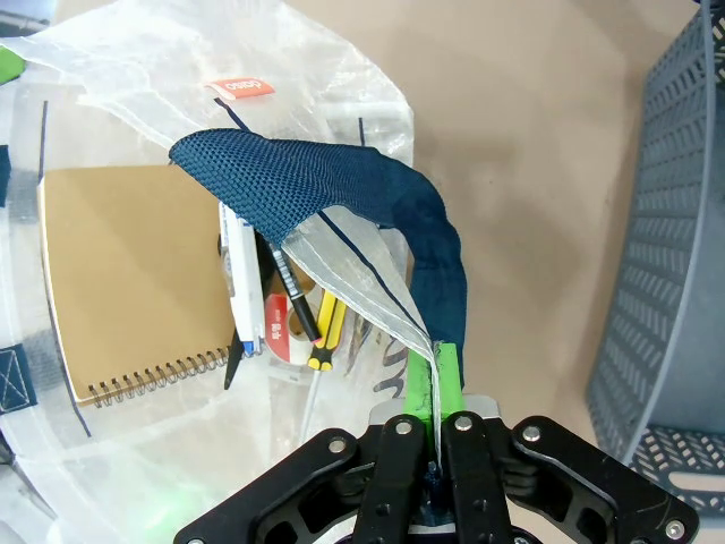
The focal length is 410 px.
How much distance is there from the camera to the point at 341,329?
227 millimetres

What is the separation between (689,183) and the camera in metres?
0.126

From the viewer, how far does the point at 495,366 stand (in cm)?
23.6

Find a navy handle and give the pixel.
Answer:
(340, 186)

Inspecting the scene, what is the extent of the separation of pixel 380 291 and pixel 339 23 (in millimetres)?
203

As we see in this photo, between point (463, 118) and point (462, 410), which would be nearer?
point (462, 410)

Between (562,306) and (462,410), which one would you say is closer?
(462,410)

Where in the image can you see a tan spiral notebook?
[126, 273]

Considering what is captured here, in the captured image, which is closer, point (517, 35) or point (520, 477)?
point (520, 477)

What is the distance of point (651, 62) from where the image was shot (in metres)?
0.180

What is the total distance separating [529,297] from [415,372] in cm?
12.8

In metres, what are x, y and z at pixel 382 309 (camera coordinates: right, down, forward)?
(0.008, 0.008, 0.129)

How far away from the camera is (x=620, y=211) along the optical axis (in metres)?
0.201

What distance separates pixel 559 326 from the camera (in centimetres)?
22.1

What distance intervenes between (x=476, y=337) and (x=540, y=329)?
39 mm

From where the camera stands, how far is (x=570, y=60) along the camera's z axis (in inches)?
7.73

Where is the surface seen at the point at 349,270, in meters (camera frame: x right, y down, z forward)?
(-0.002, -0.004, 0.129)

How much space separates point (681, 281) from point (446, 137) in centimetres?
15.1

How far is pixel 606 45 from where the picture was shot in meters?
0.187
